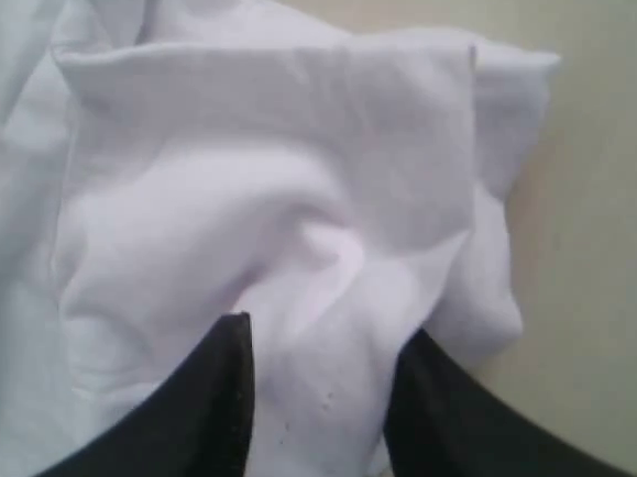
**I want to know how far pixel (314,42) is from the camera. Answer in cm. Answer in a sentence.**
It's roughly 12.7 cm from the lens.

**Quick check: how far is pixel (503,355) from pixel (221,220), in cm? Tell me briefly.**
Somewhere around 8.7 cm.

**I need the actual distance from pixel (314,42) to pixel (48,114), not the on-screen one. Answer in cm. Answer in a sentence.**
I'd say 8.9 cm.

**distance pixel (318,159) and pixel (119,221)
Answer in cm. Tell me briefly.**
Best guess: 6.1 cm.

**Camera-to-pixel (119,221) range, in cm? Answer in a sentence.**
It's about 15.3 cm away.

